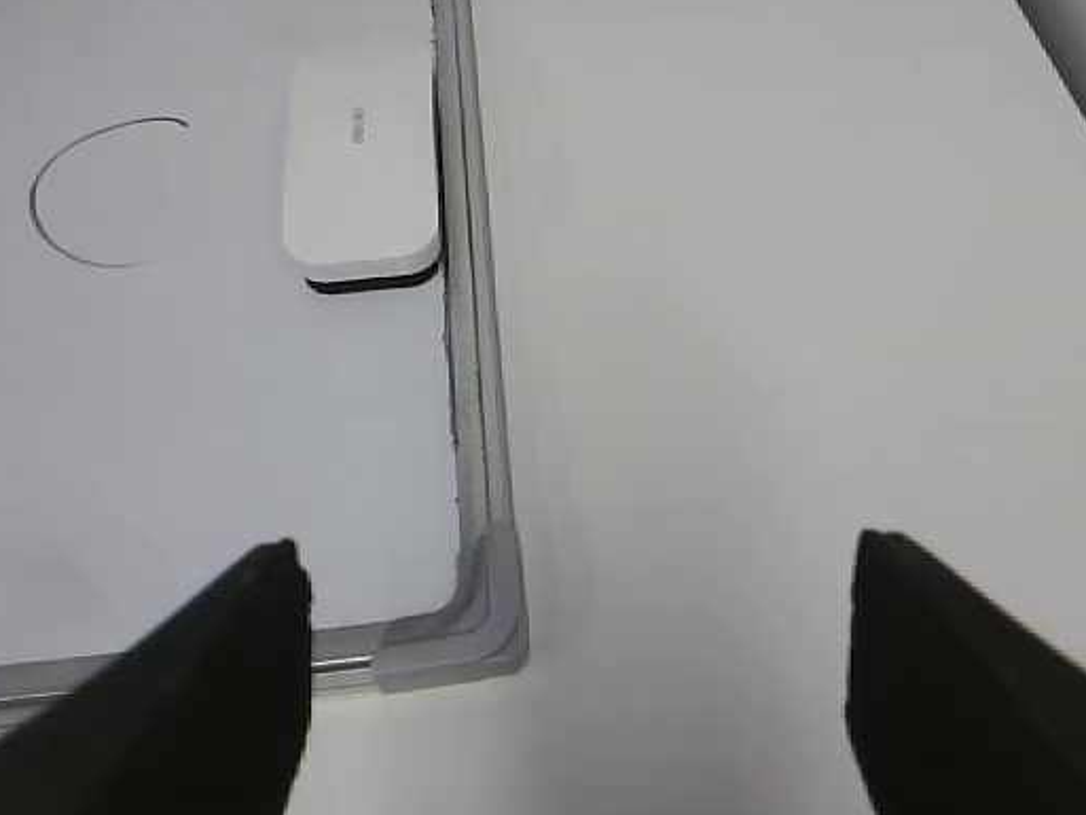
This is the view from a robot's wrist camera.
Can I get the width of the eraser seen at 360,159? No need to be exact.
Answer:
Around 6 cm, I'd say.
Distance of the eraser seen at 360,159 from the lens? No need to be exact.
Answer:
About 42 cm from the camera.
